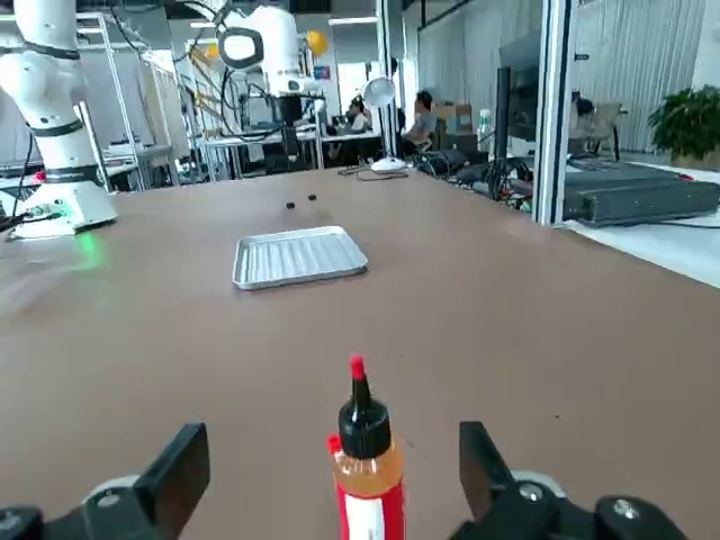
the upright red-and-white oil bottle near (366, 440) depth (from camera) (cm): 18.4
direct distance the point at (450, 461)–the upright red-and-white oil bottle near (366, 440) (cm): 13.5
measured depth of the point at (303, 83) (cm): 92.0
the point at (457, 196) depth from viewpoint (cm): 112.2
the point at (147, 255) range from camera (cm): 81.8
